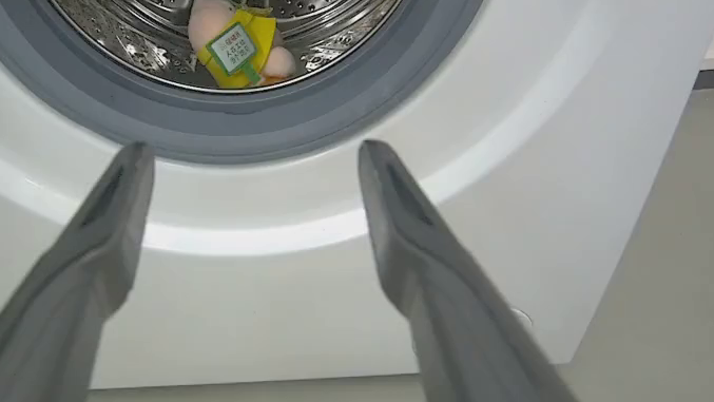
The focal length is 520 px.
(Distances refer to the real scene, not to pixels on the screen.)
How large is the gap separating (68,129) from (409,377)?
444 millimetres

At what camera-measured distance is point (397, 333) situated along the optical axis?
0.532 meters

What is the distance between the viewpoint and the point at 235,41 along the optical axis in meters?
0.460

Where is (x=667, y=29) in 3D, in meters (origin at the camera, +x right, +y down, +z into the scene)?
(0.189, -0.106, 0.338)

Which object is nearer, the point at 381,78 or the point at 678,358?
the point at 381,78

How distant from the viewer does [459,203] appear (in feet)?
1.362

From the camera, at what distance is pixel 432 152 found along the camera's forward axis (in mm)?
405

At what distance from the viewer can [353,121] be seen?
37.4 centimetres

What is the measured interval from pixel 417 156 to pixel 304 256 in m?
0.124

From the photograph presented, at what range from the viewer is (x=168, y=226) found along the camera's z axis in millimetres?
421

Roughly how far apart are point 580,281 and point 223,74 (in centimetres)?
36.9

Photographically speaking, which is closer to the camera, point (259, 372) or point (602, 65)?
point (602, 65)

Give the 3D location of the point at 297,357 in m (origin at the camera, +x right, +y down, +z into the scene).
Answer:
(-0.063, 0.157, 0.547)

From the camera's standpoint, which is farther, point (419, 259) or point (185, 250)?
point (185, 250)

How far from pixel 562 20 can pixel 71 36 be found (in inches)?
14.22

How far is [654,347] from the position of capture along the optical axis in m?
0.655

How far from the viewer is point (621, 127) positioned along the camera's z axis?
0.387 meters
